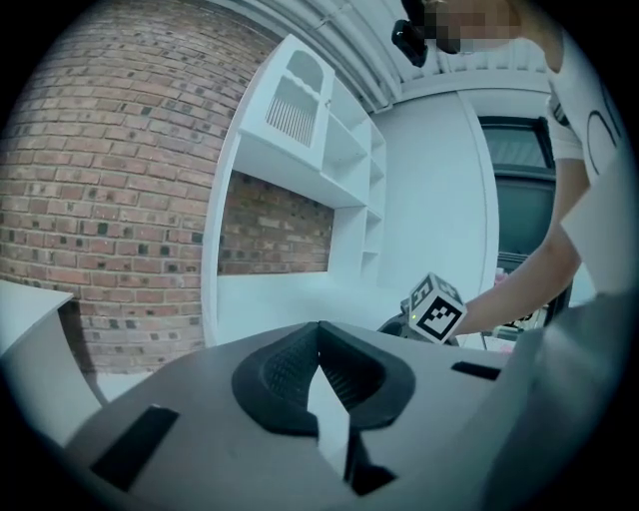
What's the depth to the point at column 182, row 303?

approx. 47.1 centimeters

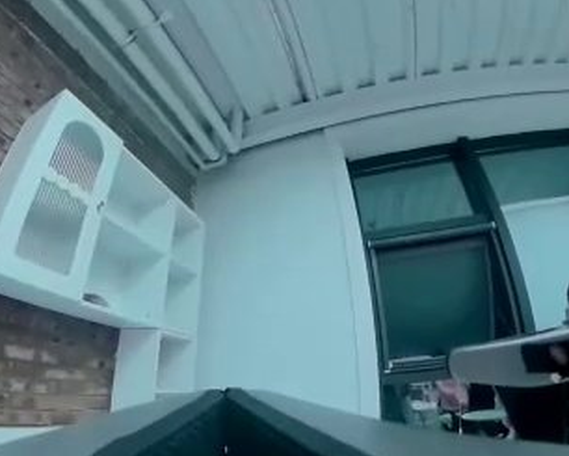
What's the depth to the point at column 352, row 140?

approx. 214.7 centimeters

